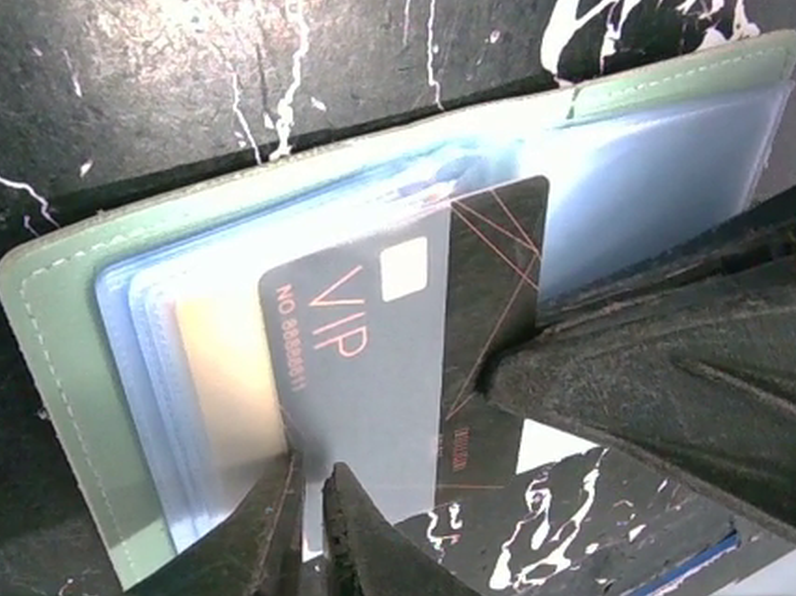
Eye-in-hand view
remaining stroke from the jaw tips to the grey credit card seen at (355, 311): 9 mm
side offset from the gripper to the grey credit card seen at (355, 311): 8 mm to the right
